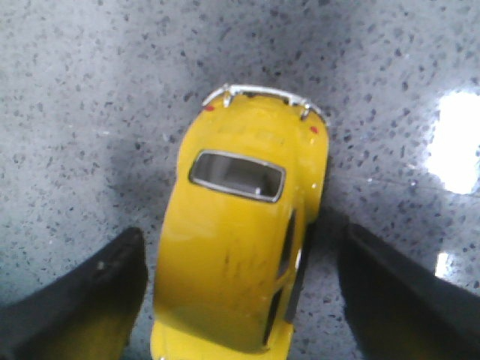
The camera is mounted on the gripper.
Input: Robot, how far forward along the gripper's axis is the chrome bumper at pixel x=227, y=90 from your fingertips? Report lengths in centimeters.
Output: 2.7 centimeters.
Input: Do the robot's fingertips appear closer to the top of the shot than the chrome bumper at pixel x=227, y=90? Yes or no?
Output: No.
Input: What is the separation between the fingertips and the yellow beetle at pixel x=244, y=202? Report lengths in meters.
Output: 0.030 meters.
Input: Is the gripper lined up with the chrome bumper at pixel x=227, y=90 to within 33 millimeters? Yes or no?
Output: No.
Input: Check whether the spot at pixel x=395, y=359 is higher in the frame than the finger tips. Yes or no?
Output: No.
